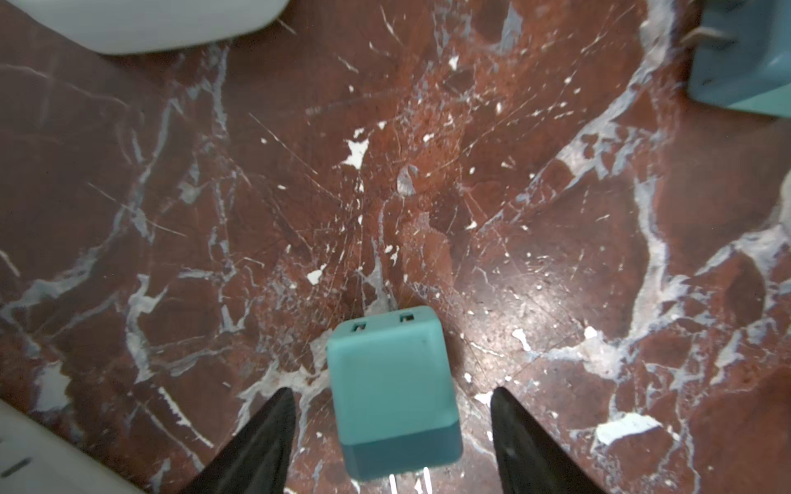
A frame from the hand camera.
Measured from the fingertips in the gripper frame, the teal socket near column 391, row 381 lies 0.0 cm left, 0.9 cm up and 0.2 cm forward.
